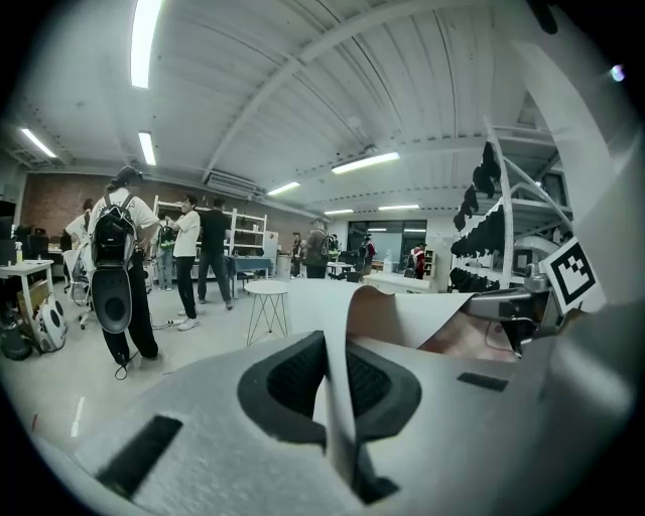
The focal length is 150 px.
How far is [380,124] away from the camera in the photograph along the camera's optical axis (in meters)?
1.568

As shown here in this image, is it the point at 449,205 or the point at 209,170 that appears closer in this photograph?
the point at 209,170

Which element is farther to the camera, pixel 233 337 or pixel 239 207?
pixel 239 207

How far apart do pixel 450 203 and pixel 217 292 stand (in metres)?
6.400

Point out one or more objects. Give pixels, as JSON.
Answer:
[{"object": "cloth", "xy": [338, 404]}]

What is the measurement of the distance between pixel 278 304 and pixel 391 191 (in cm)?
386.7

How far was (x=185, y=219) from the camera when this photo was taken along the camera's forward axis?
4.676ft

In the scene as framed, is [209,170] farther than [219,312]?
Yes

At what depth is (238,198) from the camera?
387.6cm

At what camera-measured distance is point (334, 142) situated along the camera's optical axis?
2.114m

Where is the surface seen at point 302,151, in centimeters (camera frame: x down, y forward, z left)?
(-192.6, 240.8, 34.2)

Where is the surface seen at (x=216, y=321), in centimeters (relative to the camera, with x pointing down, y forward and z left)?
(84.9, 167.6, 139.1)

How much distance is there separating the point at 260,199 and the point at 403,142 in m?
3.961

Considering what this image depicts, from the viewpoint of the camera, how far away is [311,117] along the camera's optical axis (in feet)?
5.238

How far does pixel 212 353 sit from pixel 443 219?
603.2 cm

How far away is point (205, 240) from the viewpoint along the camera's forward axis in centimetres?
188.0

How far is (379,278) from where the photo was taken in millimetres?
1732

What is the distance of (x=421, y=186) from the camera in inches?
123.03
